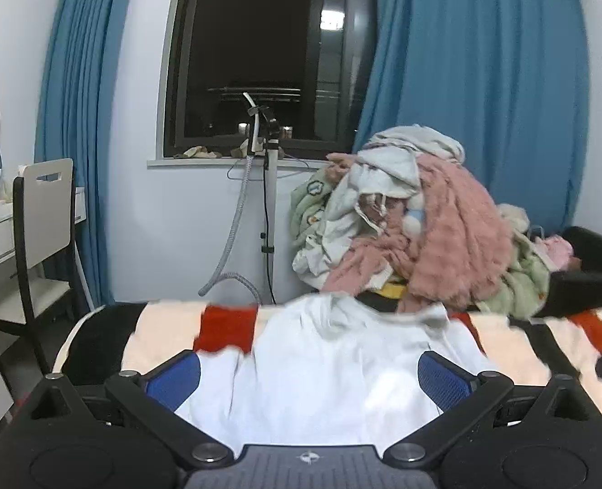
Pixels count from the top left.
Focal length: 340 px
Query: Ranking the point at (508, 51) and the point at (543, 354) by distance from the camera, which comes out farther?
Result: point at (508, 51)
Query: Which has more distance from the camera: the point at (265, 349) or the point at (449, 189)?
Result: point at (449, 189)
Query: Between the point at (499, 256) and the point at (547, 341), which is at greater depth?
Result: point at (499, 256)
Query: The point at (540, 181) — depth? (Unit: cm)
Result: 153.7
